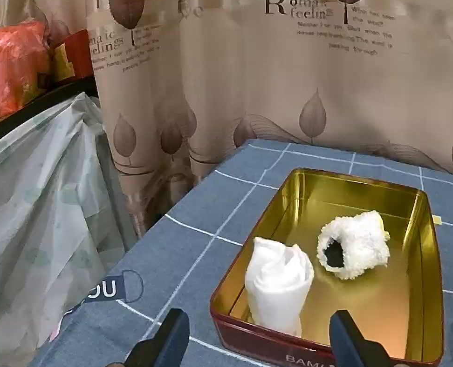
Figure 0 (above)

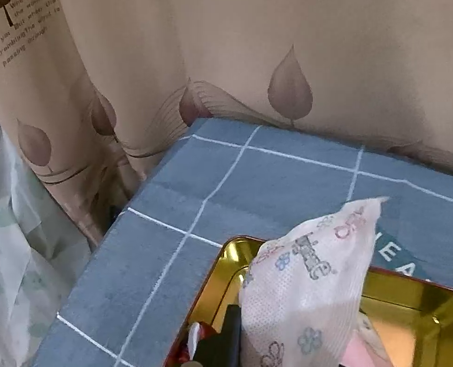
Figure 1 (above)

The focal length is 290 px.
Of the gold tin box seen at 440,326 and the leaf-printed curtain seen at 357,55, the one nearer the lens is the gold tin box.
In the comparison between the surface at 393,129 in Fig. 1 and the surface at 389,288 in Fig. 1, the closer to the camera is the surface at 389,288 in Fig. 1.
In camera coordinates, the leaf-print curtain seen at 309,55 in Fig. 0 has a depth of forty-four centimetres.
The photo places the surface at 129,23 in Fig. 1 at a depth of twenty-eight centimetres.
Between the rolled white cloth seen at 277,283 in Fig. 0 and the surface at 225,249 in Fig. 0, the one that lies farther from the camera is the surface at 225,249 in Fig. 0.
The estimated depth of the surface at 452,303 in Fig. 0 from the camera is twenty centimetres.
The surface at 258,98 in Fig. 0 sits fifty-four centimetres from the camera.
